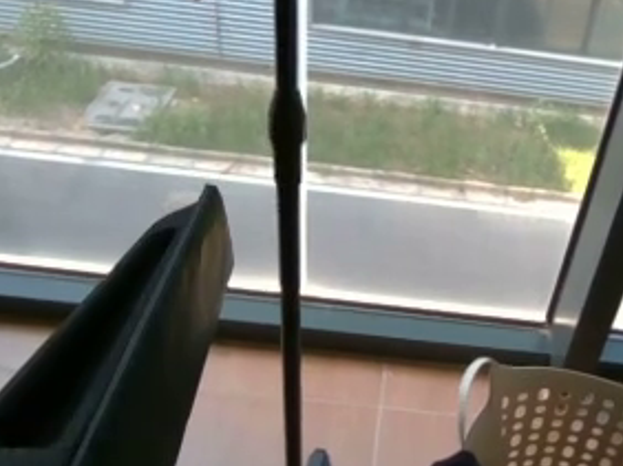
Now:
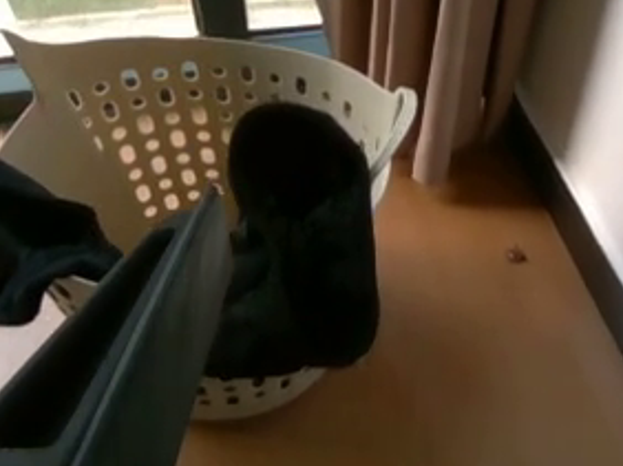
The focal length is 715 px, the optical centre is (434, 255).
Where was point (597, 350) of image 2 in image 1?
out of view
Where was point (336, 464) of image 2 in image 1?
out of view
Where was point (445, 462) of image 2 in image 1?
out of view
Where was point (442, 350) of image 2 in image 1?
out of view
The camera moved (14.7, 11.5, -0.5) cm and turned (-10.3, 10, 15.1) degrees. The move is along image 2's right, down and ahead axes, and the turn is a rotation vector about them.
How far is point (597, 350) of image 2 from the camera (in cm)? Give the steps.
Same point in image 1: out of view, so can't triangulate
Estimated depth ≈ 95.3 cm
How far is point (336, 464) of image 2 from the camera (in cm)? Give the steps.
Same point in image 1: out of view, so can't triangulate
Estimated depth ≈ 82.1 cm
